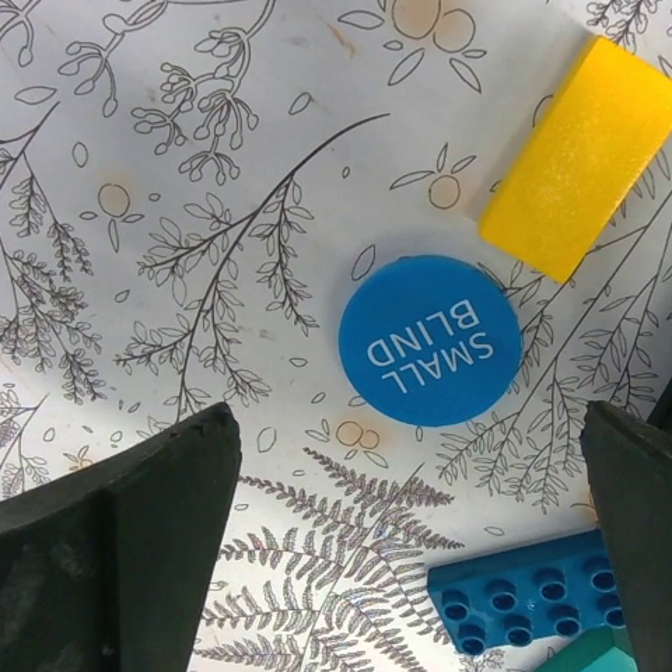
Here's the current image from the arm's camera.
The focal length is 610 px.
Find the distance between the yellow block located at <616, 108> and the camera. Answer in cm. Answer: Measured from the camera, the yellow block located at <616, 108> is 13.1 centimeters away.
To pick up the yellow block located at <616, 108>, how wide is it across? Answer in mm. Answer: The width across the yellow block located at <616, 108> works out to 25 millimeters.
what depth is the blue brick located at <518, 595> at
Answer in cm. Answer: In camera coordinates, the blue brick located at <518, 595> has a depth of 19.3 centimeters.
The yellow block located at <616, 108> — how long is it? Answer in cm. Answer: Along its longest axis, the yellow block located at <616, 108> measures 4.9 centimeters.
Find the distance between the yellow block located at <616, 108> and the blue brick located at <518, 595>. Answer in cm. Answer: From the yellow block located at <616, 108> to the blue brick located at <518, 595> it is 14.6 centimeters.
